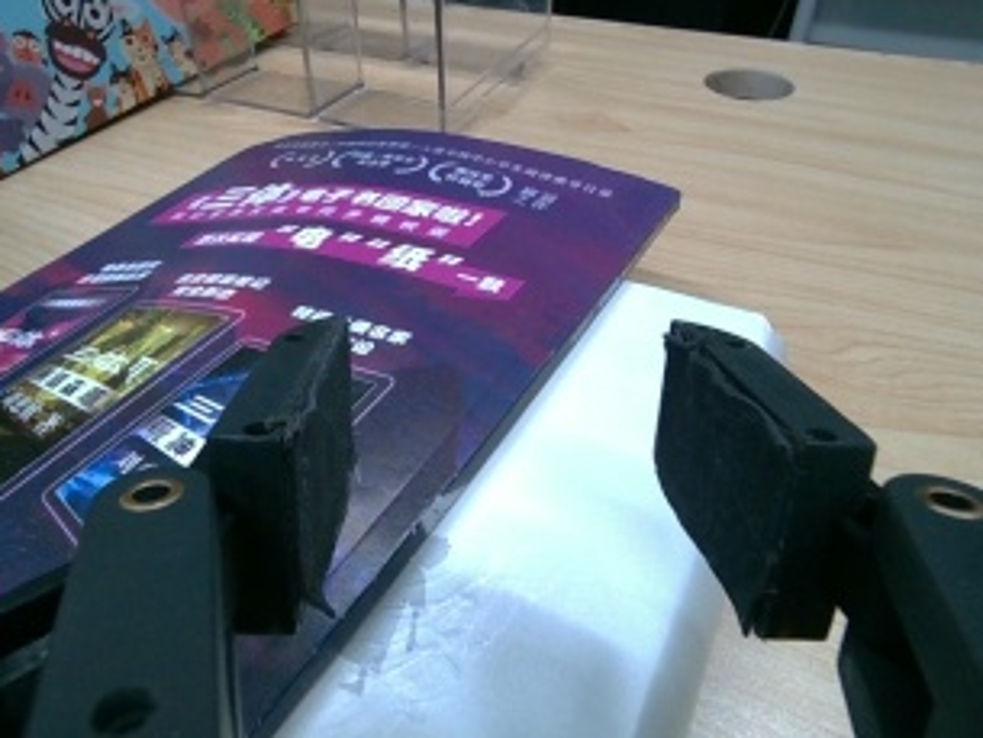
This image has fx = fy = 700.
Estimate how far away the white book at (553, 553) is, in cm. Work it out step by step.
Real span ~ 5.5 cm
Opposite edges: (468, 488), (705, 671)
Span in pixels = sqrt((705 - 468)**2 + (671 - 488)**2) = 299 px
Distance = focal length * real span / span in pixels = 700 * 5.5 / 299 = 12.9 cm
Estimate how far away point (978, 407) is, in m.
0.209
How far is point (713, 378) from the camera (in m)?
0.086
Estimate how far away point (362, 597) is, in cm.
12.2
